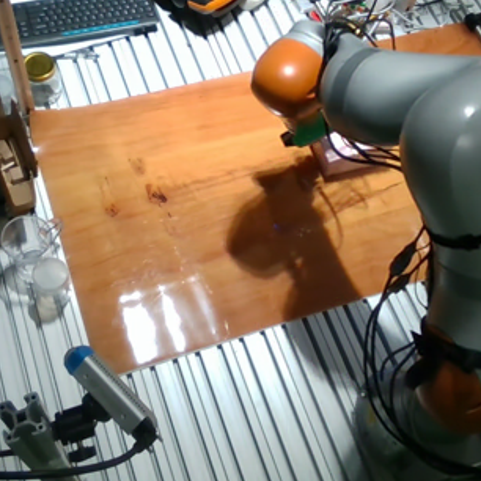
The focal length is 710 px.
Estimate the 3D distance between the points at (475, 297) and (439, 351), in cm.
9.7
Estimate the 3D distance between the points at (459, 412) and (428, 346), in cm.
9.5
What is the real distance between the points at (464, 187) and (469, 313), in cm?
20.1
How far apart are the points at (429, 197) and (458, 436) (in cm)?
36.4
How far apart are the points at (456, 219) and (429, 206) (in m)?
0.033
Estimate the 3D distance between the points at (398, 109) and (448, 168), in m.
0.171
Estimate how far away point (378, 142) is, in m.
0.978
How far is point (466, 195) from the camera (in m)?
0.802
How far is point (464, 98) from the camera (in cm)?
79.1
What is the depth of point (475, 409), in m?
0.948
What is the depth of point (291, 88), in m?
1.094
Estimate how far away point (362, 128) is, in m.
0.962
